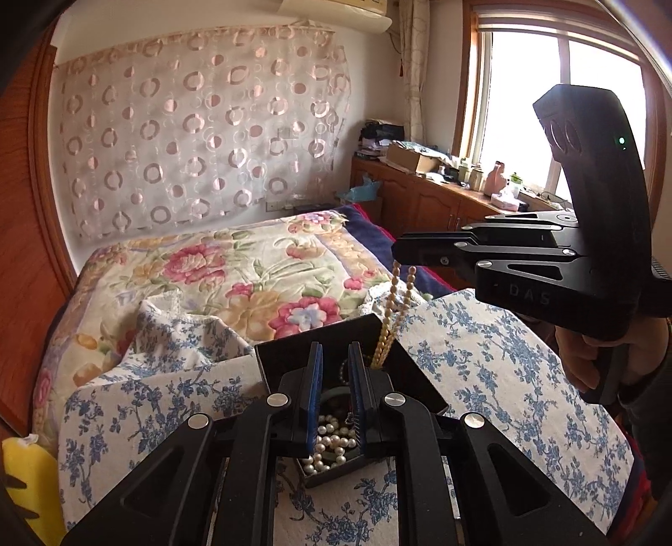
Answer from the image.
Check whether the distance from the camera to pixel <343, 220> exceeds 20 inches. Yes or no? yes
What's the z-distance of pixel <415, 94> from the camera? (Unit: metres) around 1.559 metres
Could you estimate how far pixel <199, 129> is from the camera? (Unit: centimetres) around 135.8 centimetres
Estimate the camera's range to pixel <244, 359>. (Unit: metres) around 0.273 metres
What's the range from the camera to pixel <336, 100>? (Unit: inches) around 65.5 inches
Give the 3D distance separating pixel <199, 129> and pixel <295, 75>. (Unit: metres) around 0.798 metres
